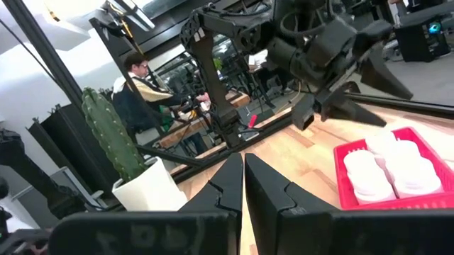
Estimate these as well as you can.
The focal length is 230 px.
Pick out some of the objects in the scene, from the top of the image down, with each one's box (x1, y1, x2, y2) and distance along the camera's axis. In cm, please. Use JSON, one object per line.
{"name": "black computer case", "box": [395, 16, 450, 62], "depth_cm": 286.5}
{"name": "green cactus", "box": [82, 88, 147, 183], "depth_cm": 51.6}
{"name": "red plastic basket", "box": [334, 128, 454, 210], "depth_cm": 27.5}
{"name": "white plastic container", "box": [365, 131, 397, 170], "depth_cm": 30.9}
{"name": "white plastic container", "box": [343, 150, 377, 174], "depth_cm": 29.7}
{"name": "white plastic container", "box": [386, 155, 436, 183], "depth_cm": 25.2}
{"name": "white plant pot", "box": [112, 157, 187, 211], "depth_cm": 53.8}
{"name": "white plastic container", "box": [387, 157, 443, 198], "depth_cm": 23.5}
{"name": "white plastic container", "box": [348, 166, 389, 190], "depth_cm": 26.0}
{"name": "white plastic container", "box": [354, 180, 396, 205], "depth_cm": 26.1}

